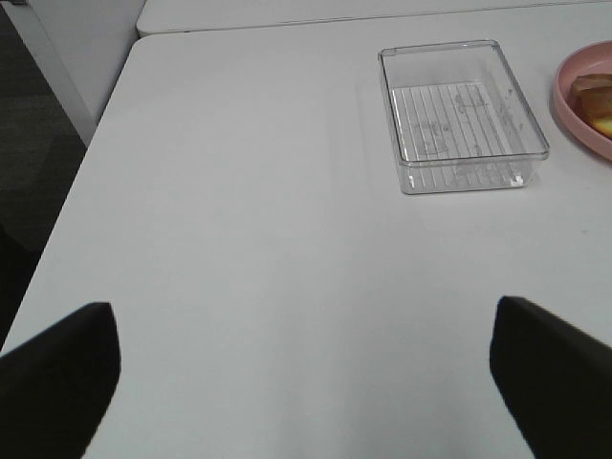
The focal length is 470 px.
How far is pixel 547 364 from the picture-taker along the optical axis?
98mm

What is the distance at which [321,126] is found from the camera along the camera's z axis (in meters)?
0.54

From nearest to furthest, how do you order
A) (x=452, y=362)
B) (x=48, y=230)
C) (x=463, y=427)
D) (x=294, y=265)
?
(x=463, y=427) < (x=452, y=362) < (x=294, y=265) < (x=48, y=230)

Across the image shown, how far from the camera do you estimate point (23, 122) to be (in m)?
1.79

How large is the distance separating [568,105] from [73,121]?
0.57 meters

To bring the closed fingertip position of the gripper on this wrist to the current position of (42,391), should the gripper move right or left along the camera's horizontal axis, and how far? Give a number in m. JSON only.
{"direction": "left", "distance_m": 0.048}

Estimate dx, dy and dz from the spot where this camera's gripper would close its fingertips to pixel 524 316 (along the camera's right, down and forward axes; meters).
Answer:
(0.049, -0.008, -0.015)

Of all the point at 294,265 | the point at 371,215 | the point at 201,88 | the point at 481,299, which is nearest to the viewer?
the point at 481,299

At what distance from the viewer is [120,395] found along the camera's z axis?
359mm

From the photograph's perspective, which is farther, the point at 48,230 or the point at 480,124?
the point at 48,230

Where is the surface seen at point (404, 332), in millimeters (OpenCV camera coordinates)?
(80, 98, 374)

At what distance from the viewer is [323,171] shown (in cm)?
49.5

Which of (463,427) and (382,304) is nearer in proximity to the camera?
(463,427)

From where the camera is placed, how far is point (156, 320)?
0.40m

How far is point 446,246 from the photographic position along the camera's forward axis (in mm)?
425

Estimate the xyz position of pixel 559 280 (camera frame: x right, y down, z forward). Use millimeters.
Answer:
(212, 60, 394)

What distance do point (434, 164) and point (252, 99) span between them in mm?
256

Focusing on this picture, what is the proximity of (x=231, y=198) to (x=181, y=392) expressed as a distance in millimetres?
194

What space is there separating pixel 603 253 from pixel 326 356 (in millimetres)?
254

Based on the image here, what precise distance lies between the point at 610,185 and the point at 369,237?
0.24 meters

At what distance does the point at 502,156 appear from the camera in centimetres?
42.7

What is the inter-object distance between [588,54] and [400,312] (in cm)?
40.0

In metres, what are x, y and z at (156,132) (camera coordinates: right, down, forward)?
(-0.173, -0.089, 0.556)

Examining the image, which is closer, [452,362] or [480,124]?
[452,362]

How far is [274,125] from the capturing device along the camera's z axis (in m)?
0.55

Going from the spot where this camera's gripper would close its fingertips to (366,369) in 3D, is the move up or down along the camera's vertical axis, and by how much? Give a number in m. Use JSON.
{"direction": "down", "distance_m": 0.090}

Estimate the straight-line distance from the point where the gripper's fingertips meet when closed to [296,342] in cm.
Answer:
26.5
